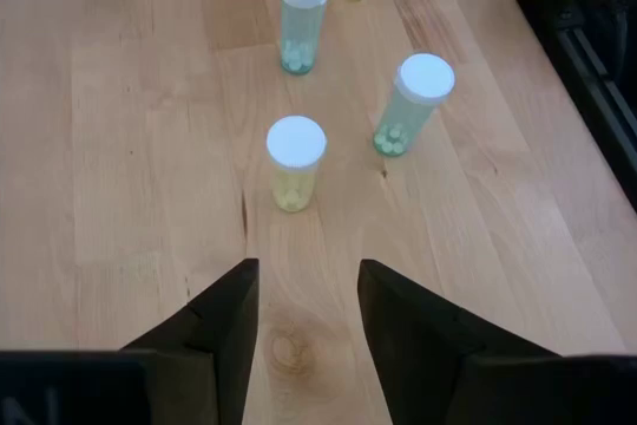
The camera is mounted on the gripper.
Sideways and up-down adjustment to point the claw at the yellow-tinted bottle at (295, 163)? Roughly is fine. Say it as you would aloud.
Answer: One millimetre left, nineteen millimetres up.
The yellow-tinted bottle at (295, 163): still ahead of the fingertips after they advance 40 millimetres in the direction they face?
Answer: Yep.
